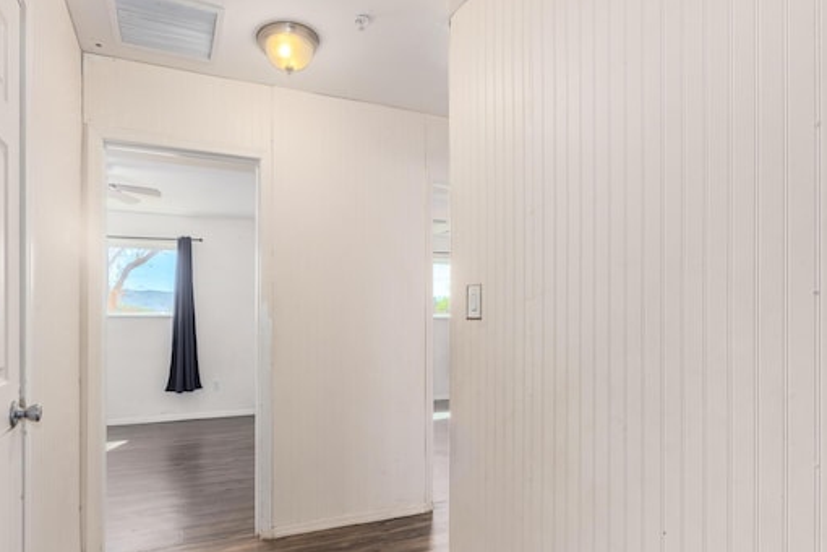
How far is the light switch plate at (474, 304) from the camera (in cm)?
193.8
